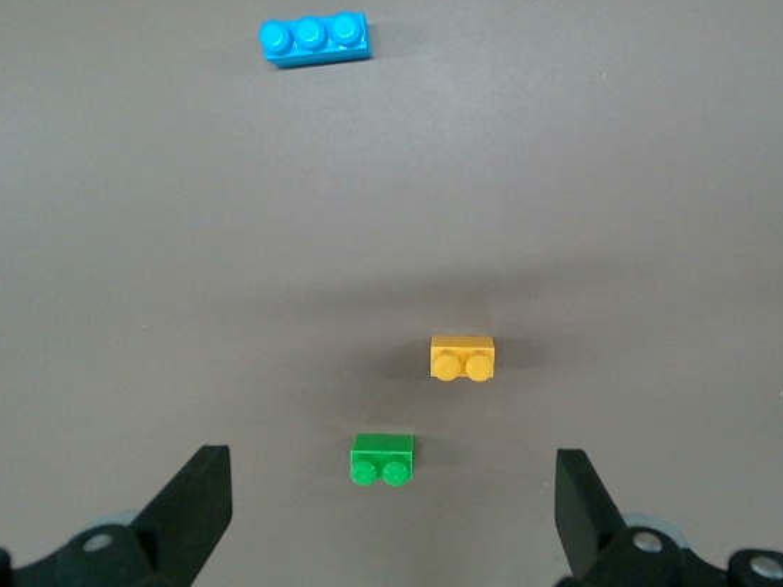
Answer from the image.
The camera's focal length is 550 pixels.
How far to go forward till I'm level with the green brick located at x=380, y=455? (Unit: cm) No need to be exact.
38 cm
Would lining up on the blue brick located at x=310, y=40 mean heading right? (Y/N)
N
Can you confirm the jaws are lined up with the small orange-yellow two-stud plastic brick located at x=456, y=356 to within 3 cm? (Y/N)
N
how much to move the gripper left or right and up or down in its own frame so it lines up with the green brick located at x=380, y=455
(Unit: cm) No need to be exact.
4 cm to the left and 18 cm down
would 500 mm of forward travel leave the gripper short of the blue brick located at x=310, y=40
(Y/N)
N
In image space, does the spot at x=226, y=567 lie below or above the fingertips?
below
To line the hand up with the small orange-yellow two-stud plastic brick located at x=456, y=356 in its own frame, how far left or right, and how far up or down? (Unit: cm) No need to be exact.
4 cm to the right and 7 cm down
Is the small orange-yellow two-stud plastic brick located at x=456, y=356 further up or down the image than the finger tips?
up
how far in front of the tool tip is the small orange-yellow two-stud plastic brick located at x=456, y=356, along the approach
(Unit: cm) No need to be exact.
37 cm
